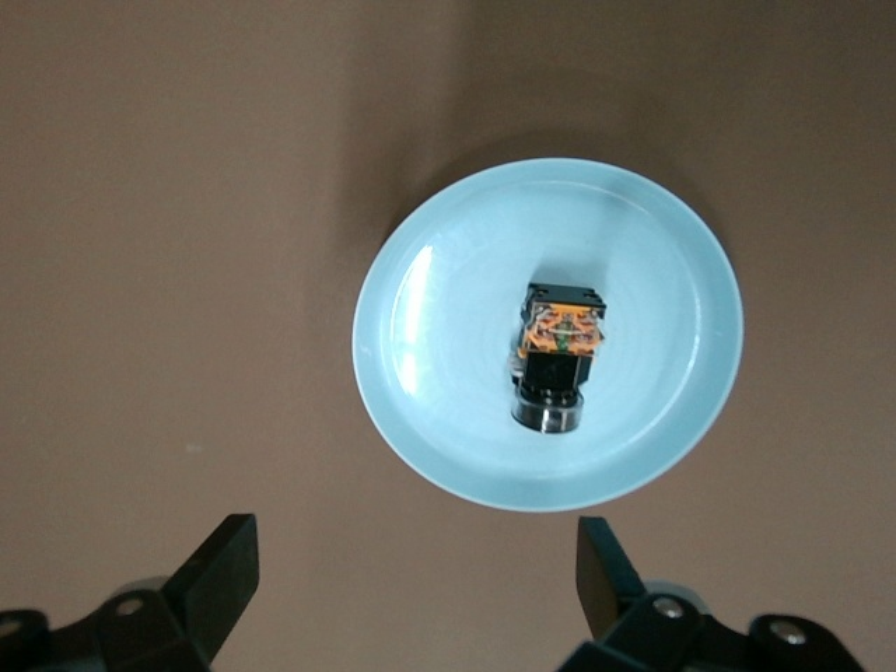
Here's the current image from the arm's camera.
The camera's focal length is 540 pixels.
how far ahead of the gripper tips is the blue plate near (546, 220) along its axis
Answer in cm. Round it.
9 centimetres.
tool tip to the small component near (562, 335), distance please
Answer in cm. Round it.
12 centimetres.
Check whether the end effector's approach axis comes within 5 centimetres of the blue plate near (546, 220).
No.
